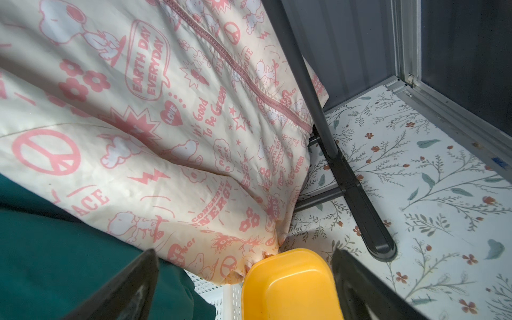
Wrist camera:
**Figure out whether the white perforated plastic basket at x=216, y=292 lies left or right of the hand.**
Left

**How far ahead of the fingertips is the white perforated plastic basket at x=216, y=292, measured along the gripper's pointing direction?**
About 0.176 m

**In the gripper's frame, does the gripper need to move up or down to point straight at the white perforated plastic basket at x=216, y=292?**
Down

